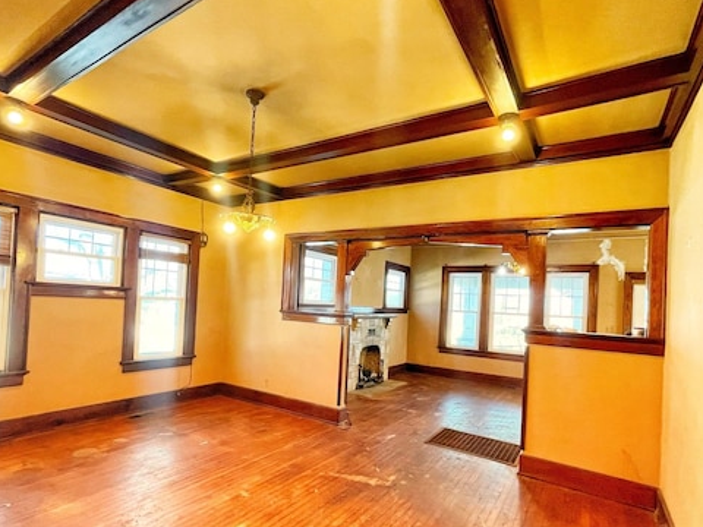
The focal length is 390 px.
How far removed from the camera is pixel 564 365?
3.24 m

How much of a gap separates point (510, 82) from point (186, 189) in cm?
412

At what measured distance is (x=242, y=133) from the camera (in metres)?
3.64

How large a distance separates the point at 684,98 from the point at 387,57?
184cm

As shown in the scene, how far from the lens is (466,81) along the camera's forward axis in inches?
104

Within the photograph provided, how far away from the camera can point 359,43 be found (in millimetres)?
2321

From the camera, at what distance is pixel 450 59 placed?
2426 millimetres

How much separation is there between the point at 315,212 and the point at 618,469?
394 cm

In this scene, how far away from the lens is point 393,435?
13.5 ft

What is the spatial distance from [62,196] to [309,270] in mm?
3113

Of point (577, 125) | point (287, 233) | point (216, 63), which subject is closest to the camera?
point (216, 63)

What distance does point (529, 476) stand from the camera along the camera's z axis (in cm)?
321

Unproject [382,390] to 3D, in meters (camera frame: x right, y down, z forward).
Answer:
(0.53, 2.15, 6.33)

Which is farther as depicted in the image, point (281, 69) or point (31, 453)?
point (31, 453)

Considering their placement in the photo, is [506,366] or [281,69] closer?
[281,69]

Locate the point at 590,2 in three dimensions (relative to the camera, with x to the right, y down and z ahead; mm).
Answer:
(1124, -1214, 1935)

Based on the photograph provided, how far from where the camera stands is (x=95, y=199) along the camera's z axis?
14.1 feet

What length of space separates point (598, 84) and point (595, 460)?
2.76m

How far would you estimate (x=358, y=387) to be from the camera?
6.45m

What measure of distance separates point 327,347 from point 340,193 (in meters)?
1.87

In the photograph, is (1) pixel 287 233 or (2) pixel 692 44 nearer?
(2) pixel 692 44

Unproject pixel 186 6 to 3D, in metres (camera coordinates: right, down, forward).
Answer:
(-0.79, -1.22, 1.96)

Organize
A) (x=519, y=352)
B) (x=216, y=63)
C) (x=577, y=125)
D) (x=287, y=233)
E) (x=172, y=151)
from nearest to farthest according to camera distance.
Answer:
(x=216, y=63) → (x=577, y=125) → (x=172, y=151) → (x=287, y=233) → (x=519, y=352)
